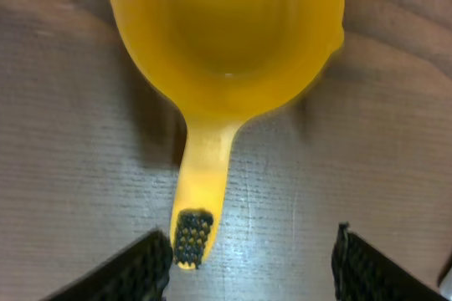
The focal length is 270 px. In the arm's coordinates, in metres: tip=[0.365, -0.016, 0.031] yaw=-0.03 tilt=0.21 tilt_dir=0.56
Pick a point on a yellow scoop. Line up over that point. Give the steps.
Yellow scoop: at (230, 54)
Spot straight below the gripper: (237, 190)
Offset right in the picture: about -0.003 m
Offset up in the picture: about 0.064 m
Picture right, in the arm's axes = (cos(yaw), sin(yaw)) = (cos(-0.03), sin(-0.03)) = (1.000, -0.030)
Picture up, in the arm's axes = (-sin(yaw), cos(yaw)) = (0.030, 1.000)
Move = offset right * picture right + offset up * picture up = -0.003 * (1.000, -0.030) + 0.064 * (0.030, 1.000) = (-0.001, 0.064) m
Goal = tip + move = (0.365, -0.016) + (-0.001, 0.064) = (0.364, 0.048) m
Distance to move = sqrt((-0.001)^2 + 0.064^2) = 0.064 m
Already lined up (within 0.02 m)? 0.064 >= 0.02, so no
